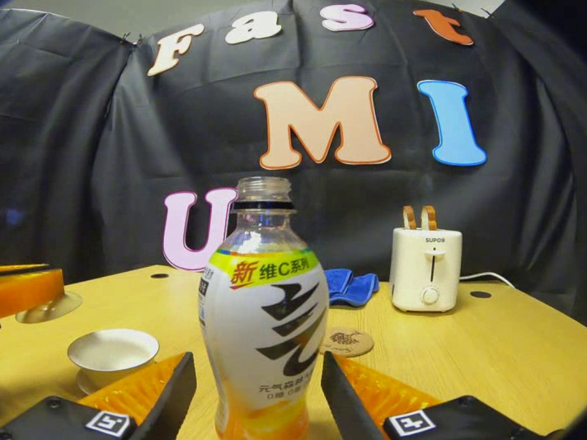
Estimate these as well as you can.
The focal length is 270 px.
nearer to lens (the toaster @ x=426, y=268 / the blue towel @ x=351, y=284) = The toaster
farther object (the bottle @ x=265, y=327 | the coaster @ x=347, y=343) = The coaster
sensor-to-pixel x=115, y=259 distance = 81.2 centimetres
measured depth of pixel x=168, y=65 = 84.3 centimetres
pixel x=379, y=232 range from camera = 70.1 centimetres
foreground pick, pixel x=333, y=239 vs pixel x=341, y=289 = Pixel x=341, y=289
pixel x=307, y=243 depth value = 76.6 centimetres
